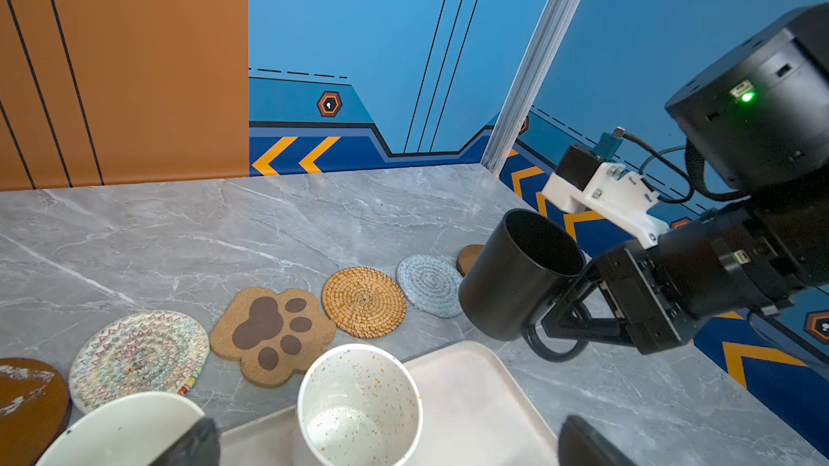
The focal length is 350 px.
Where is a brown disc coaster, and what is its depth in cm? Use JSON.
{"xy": [363, 297], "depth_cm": 44.5}
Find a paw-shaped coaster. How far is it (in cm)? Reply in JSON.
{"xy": [273, 331], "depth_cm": 37.6}
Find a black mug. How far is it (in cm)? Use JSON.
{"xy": [529, 264], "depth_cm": 28.1}
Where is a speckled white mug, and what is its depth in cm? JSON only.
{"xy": [359, 411], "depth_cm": 32.9}
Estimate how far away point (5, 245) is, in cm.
37.9
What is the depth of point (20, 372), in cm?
28.5
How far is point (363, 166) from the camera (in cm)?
73.2
